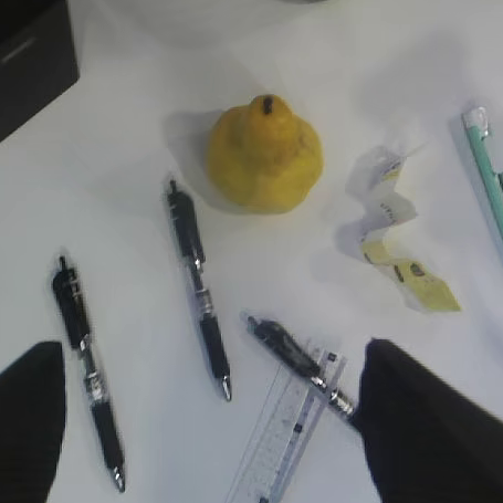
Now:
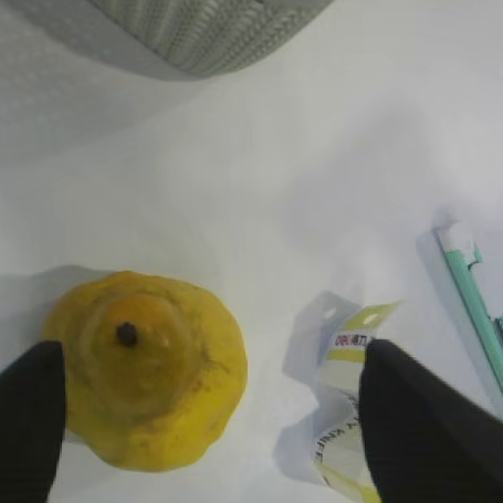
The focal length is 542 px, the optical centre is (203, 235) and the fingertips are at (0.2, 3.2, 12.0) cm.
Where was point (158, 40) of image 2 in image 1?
out of view
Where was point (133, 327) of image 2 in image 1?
[271, 100]
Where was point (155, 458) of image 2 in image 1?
[269, 194]
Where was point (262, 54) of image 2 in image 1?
out of view
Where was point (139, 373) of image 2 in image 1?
[271, 129]
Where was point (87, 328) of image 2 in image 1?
[243, 113]
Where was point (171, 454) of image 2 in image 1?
[277, 195]
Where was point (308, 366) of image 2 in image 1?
[363, 190]
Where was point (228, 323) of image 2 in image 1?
[314, 135]
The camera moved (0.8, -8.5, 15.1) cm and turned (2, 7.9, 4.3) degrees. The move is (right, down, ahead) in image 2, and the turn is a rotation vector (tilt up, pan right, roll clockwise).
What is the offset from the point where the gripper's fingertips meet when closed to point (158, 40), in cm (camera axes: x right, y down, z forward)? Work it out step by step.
In image 1: out of view, so can't triangulate
Estimated depth ≈ 23.4 cm
Right of the camera = (x - centre x) × depth / focal length = (158 - 203) × 23.4 / 542 = -1.9 cm
Down from the camera = (y - centre y) × depth / focal length = (40 - 235) × 23.4 / 542 = -8.4 cm
From the fingertips = (right, down, depth) - fingertips = (-1.9, -8.4, 23.4) - (0.2, 3.2, 12.0) = (-2.1, -11.6, 11.4) cm
Between the fingers? no
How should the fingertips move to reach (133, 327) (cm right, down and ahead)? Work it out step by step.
In image 1: (271, 100)
Lens distortion: small
Without the rotation = (271, 100) rotated by (-2, -7.9, -4.3) degrees = (186, 119)
Parallax in y = 119 - 327 = -208 px
Pixels from centre = 119 - 235 = -116 px
Depth = (focal length × move down - pixels from centre × move ahead) / parallax = (542 × (-8.5) - (-116) × 15.1) / (-208) = (-4607 - (-1751.6)) / (-208) = -2855.4 / (-208) = 13.7 cm
Right of the camera = (x - centre x) × depth / focal length = (133 - 203) × 13.7 / 542 = -1.8 cm
Down from the camera = (y - centre y) × depth / focal length = (327 - 235) × 13.7 / 542 = 2.3 cm
From the fingertips = (right, down, depth) - fingertips = (-1.8, 2.3, 13.7) - (0.2, 3.2, 12.0) = (-2.0, -0.9, 1.7) cm
Between the fingers? no
